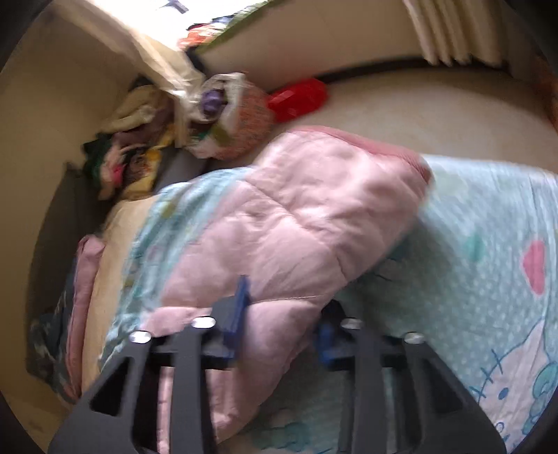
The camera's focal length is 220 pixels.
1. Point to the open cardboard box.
not in this picture
2. please estimate depth for the point at column 390, row 219
Round it.
9cm
3. Find the stuffed bag and give the pixel.
column 227, row 115
